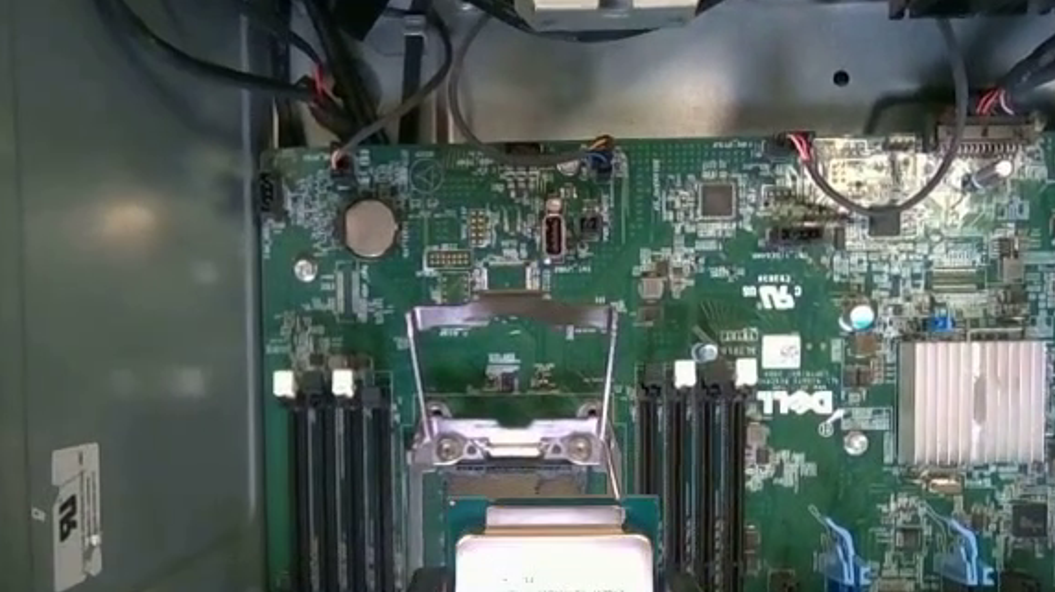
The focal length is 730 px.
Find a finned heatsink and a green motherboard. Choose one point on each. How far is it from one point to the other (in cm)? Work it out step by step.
Finned heatsink: at (972, 404), depth ≈ 23.9 cm
Green motherboard: at (788, 248), depth ≈ 25.0 cm
Difference across the image ≈ 7.9 cm
Depth difference = 25.0 - 23.9 = 1.1 cm
Straight-line distance = sqrt(difference across the image^2 + depth difference^2) = sqrt(7.9^2 + 1.1^2) = 8.0 cm
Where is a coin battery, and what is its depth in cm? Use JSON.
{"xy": [367, 227], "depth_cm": 25.3}
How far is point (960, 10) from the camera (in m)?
0.198
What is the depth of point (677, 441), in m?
0.252
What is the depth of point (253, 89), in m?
0.209
